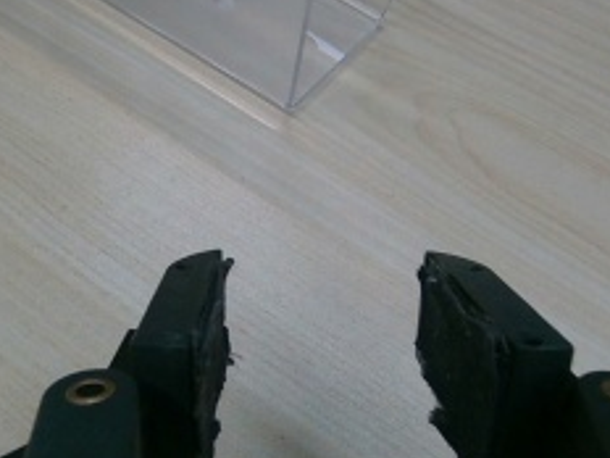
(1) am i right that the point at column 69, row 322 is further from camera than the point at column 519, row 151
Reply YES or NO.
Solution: NO
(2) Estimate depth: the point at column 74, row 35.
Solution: ~8 inches
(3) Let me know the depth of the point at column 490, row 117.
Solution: ~8 inches
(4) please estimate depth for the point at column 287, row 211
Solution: ~7 inches
